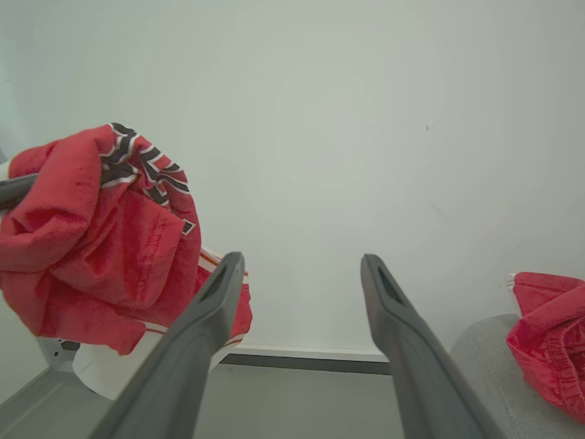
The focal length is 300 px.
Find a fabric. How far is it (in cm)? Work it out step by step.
Position in the image: (89, 256)
Opposite edges: (15, 311), (169, 158)
Apparent span = √((169 - 15)² + (311 - 158)²) = 217 px
True span ≈ 12.6 cm
Distance from the camera = focal length · true span / apparent span = 300 · 12.6 / 217 = 17.4 cm
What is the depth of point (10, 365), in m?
0.71
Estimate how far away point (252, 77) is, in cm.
58.8
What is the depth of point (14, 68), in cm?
69.7
